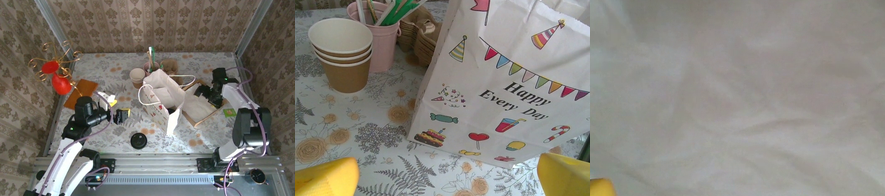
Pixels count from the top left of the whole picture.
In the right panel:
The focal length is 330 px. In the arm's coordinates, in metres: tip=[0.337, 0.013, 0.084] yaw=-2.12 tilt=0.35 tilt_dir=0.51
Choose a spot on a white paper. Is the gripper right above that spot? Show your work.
White paper: pixel (776, 53)
Spot straight below the gripper: (801, 136)
Error right in the picture ≈ -0.010 m
Error up in the picture ≈ 0.033 m
Picture right, in the arm's axes = (cos(yaw), sin(yaw)) = (cos(-2.12), sin(-2.12)) = (-0.522, -0.853)
Picture up, in the arm's axes = (-sin(yaw), cos(yaw)) = (0.853, -0.522)
Move = error right · picture right + error up · picture up = -0.010 · (-0.522, -0.853) + 0.033 · (0.853, -0.522) = (0.033, -0.009) m
Target = tip + move = (0.337, 0.013) + (0.033, -0.009) = (0.370, 0.004) m
Distance to move = √(0.033² + (-0.009)²) = 0.034 m
Lined up (within 0.02 m)? 0.034 ≥ 0.02, so no
